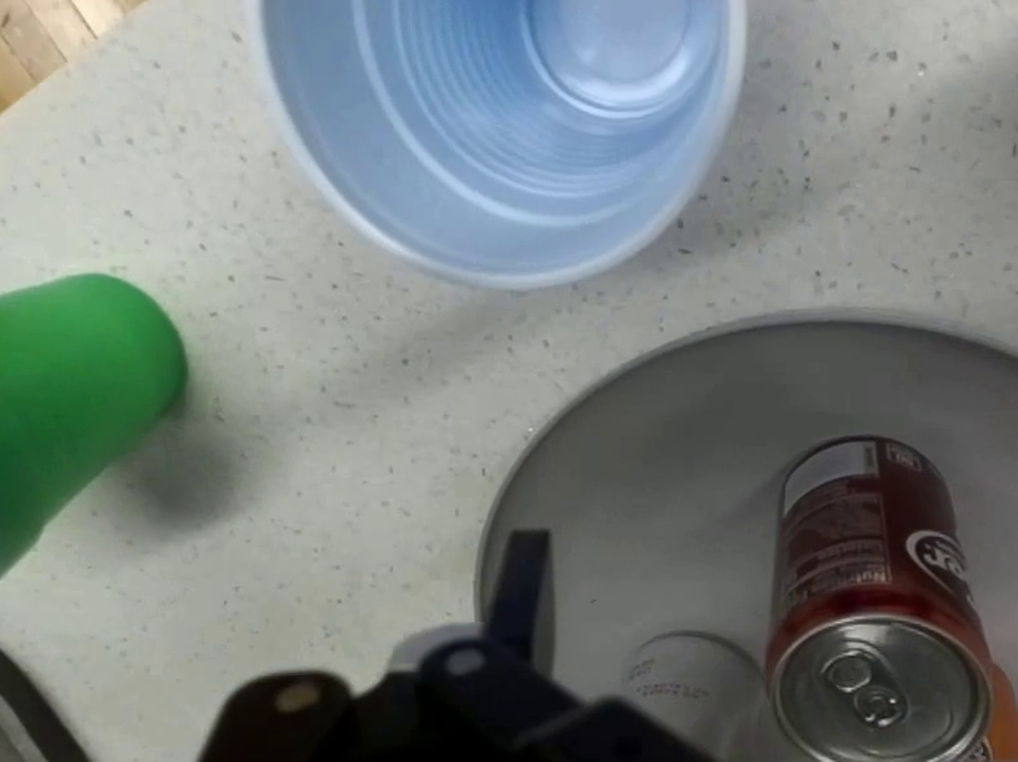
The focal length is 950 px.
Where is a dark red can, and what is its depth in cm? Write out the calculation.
Location: (874, 544)
Edges: (765, 653), (969, 586)
Size in pixels = √((969 - 765)² + (653 - 586)²) = 215 px
Physical size ≈ 5.6 cm
Distance from the camera = focal length × physical size / size in pixels = 950 × 5.6 / 215 = 24.7 cm
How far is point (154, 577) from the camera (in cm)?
41.4
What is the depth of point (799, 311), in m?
0.30
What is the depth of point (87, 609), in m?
0.43
